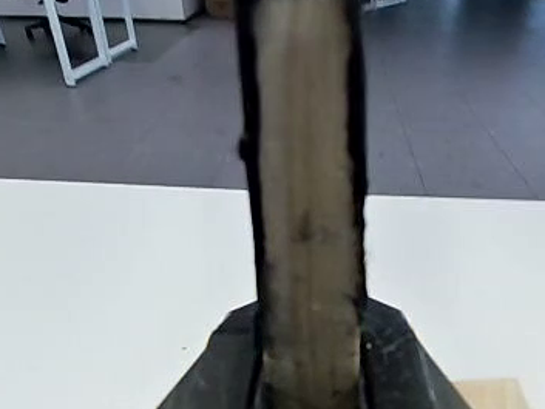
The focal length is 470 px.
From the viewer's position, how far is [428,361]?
67 millimetres

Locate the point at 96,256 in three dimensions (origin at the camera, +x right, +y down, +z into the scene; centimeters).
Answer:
(-12.8, 4.0, 35.8)

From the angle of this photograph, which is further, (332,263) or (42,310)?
(42,310)

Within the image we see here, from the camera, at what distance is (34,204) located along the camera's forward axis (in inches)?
17.00

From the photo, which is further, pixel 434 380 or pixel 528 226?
pixel 528 226

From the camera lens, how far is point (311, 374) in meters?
0.062

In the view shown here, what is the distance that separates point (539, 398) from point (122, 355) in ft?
0.762

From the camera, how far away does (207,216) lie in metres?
0.404

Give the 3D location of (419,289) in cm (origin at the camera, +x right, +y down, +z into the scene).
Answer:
(10.1, 5.8, 30.8)

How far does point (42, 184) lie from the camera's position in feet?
1.527

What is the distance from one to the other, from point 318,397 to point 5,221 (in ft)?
1.345

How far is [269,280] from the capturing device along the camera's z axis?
0.060 metres

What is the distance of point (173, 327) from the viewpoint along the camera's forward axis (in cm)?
28.7

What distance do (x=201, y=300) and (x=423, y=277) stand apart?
0.156 metres

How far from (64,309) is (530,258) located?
329mm

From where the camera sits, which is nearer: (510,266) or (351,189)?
(351,189)

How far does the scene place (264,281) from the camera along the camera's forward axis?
0.198ft

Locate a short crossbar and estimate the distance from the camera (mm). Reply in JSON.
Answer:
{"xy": [304, 124], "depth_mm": 55}
